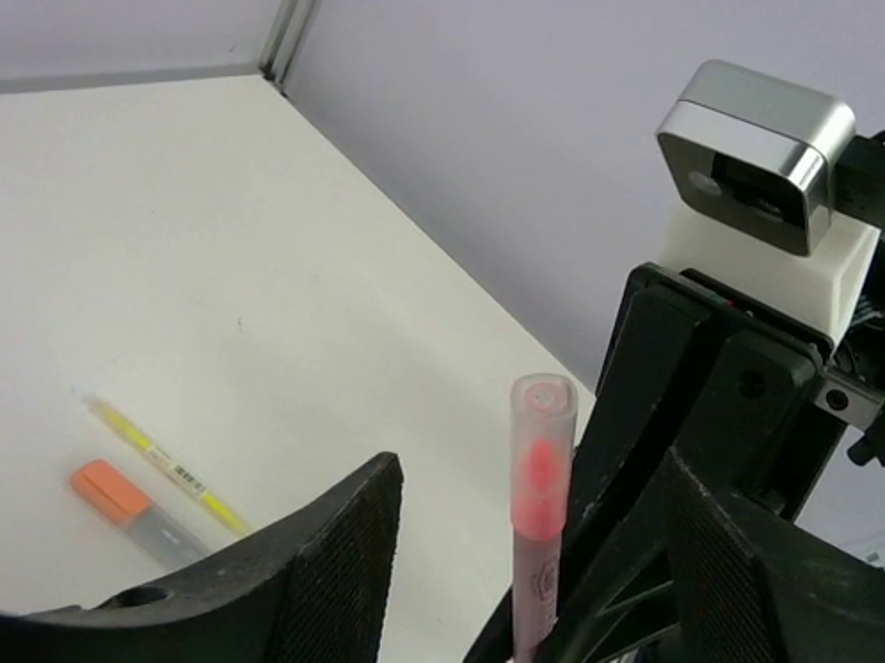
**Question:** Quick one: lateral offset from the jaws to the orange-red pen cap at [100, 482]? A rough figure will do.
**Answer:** From here, 261 mm left.

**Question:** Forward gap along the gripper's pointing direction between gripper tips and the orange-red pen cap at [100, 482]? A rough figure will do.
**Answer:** I'd say 137 mm.

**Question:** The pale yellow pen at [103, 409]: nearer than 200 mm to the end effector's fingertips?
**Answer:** no

